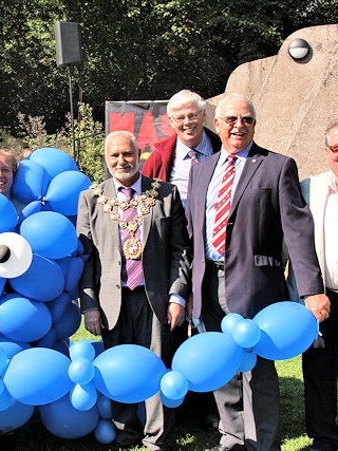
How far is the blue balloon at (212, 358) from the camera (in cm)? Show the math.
Edges: (172, 361), (241, 361)
Actual span ≈ 33.8 cm
Span in the image = 241 − 172 = 69 px
Focal length ≈ 640 px
Distance from the camera = focal length × actual span ÷ span in the image = 640 × 33.8 ÷ 69 = 313.5 cm
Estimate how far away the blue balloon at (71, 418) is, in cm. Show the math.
Edges: (40, 417), (99, 417)
Actual span ≈ 33.3 cm
Span in the image = 99 − 40 = 59 px
Distance from the camera = focal length × actual span ÷ span in the image = 640 × 33.3 ÷ 59 = 361.2 cm
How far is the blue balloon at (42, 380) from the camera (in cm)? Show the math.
Edges: (4, 383), (73, 383)
Actual span ≈ 34.3 cm
Span in the image = 73 − 4 = 69 px
Distance from the camera = focal length × actual span ÷ span in the image = 640 × 34.3 ÷ 69 = 318.1 cm
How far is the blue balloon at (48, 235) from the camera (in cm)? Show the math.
Edges: (19, 233), (76, 233)
Actual span ≈ 31.3 cm
Span in the image = 76 − 19 = 57 px
Distance from the camera = focal length × actual span ÷ span in the image = 640 × 31.3 ÷ 57 = 351.4 cm
